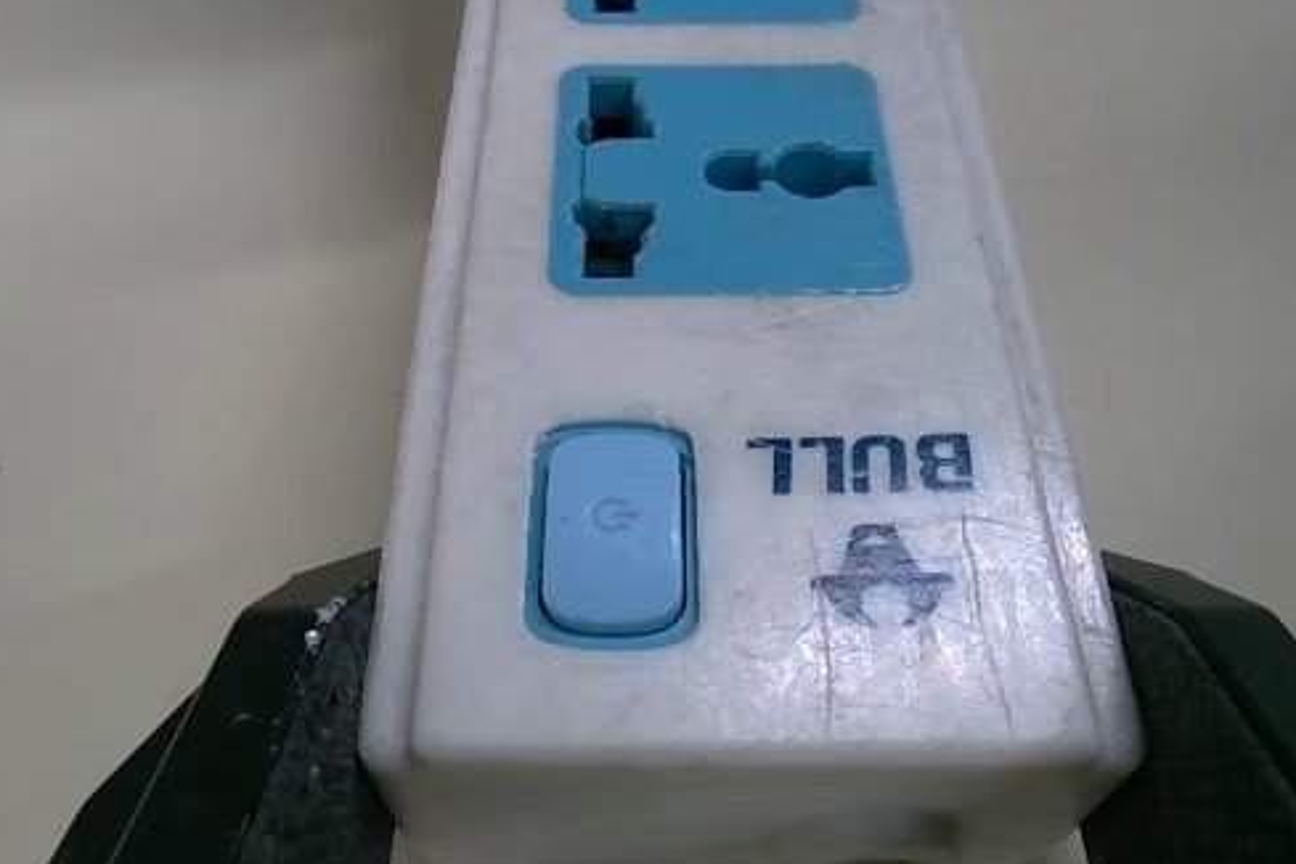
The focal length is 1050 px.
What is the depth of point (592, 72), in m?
0.108
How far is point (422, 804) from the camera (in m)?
0.077
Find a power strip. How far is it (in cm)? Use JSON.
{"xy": [743, 589], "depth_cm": 7.7}
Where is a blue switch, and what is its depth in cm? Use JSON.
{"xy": [613, 502], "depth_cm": 8.0}
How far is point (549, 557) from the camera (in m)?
0.078
